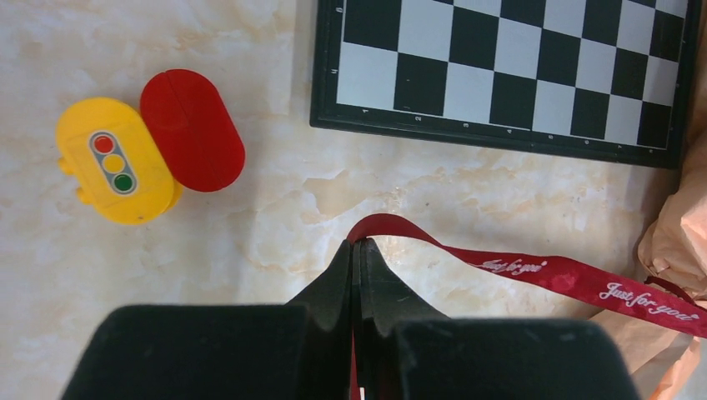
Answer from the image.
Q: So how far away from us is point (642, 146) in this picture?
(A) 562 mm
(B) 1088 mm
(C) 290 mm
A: (C)
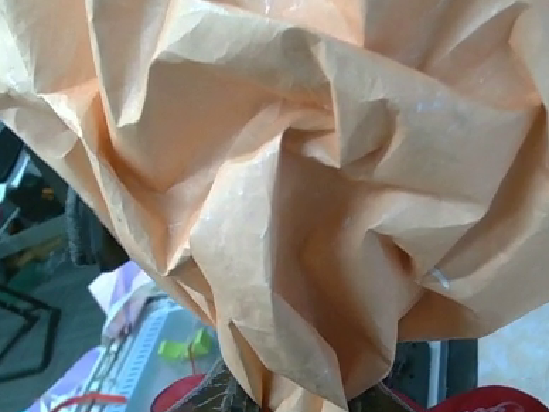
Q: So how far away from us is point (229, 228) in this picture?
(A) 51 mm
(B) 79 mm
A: (B)
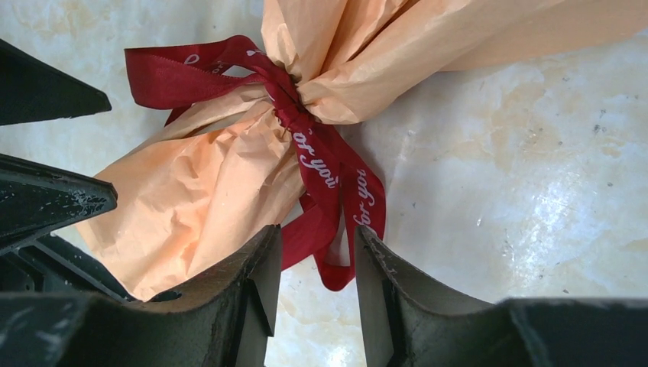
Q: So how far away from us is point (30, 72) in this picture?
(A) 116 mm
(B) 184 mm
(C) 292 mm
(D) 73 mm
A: (B)
